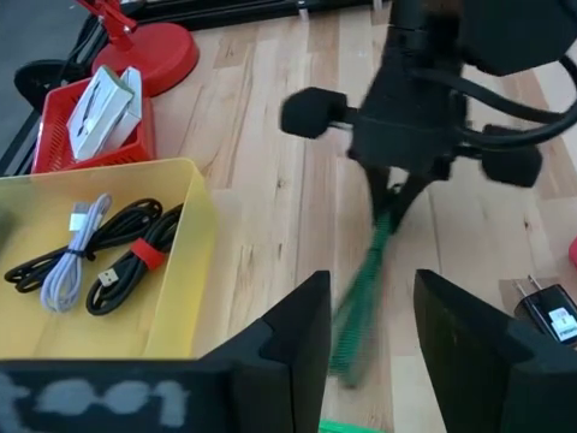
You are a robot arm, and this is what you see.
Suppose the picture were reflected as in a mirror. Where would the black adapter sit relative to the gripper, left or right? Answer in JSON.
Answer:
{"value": "left"}
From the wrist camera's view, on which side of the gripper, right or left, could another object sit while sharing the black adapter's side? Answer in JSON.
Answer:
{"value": "right"}
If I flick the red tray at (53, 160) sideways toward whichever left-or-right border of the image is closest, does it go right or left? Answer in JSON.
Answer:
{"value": "left"}
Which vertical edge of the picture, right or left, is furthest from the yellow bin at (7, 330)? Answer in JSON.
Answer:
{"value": "right"}
